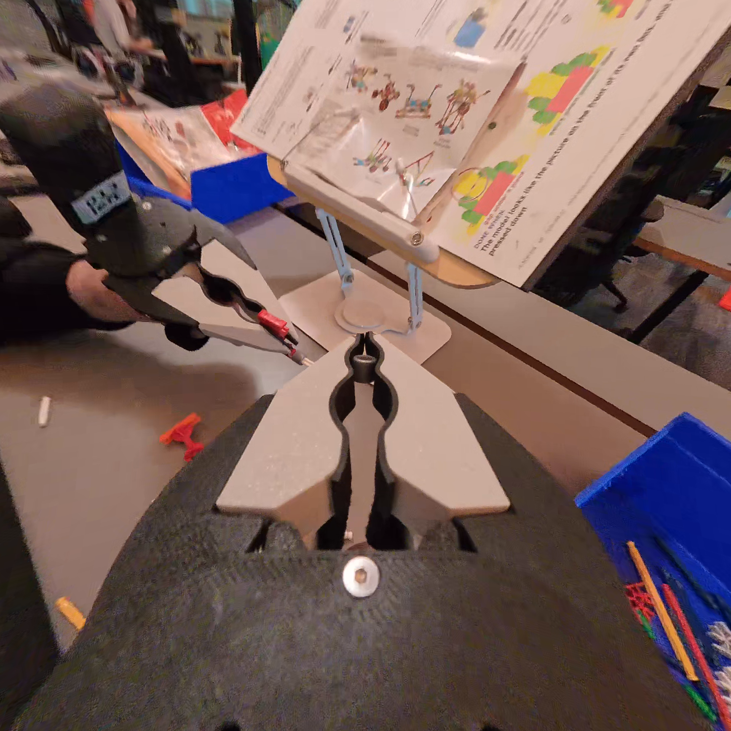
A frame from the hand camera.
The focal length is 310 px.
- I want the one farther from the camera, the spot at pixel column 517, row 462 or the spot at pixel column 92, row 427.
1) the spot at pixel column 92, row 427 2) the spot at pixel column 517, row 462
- 1
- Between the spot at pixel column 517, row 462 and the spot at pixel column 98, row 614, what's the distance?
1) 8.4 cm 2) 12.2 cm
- 1
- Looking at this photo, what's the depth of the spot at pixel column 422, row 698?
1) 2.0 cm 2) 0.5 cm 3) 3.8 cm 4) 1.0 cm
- 3
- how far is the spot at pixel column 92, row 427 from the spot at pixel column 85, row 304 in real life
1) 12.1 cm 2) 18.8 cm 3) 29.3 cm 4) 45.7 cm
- 1
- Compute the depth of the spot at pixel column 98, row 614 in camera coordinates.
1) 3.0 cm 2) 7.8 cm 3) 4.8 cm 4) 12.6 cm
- 3
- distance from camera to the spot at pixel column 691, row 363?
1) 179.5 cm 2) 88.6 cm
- 1
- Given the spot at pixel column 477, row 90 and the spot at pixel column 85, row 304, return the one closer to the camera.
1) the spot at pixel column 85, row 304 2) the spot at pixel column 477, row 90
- 2
